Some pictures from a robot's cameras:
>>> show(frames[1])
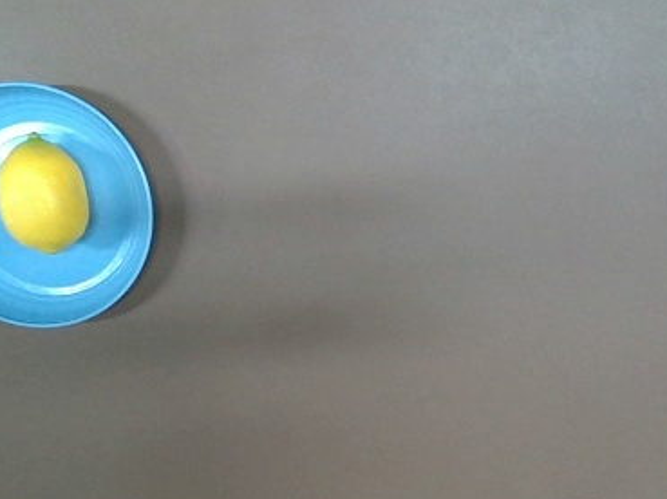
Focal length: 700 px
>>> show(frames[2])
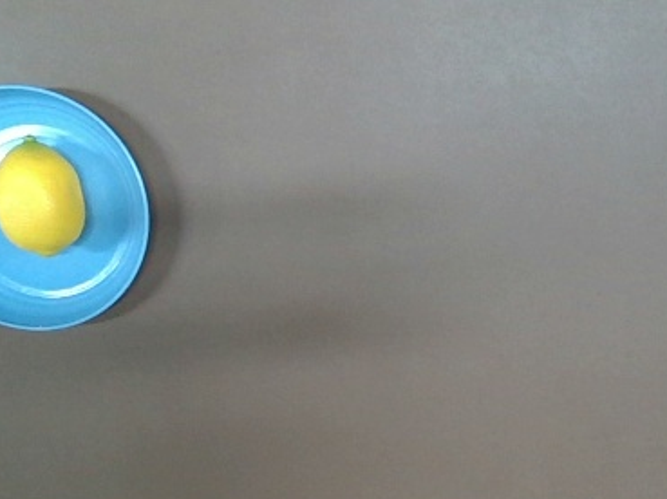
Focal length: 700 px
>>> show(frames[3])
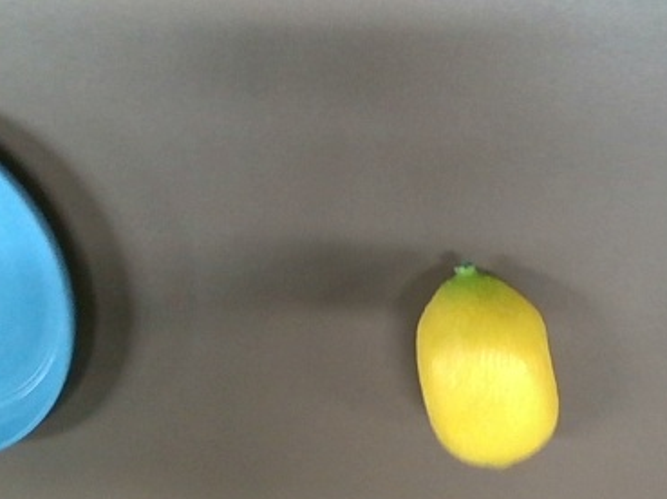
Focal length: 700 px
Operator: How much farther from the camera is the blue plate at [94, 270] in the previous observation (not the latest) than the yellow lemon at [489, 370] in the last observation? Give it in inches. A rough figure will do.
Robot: 11 in
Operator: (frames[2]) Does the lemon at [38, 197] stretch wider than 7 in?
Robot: no
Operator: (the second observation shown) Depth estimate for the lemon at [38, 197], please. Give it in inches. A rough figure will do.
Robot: 20 in
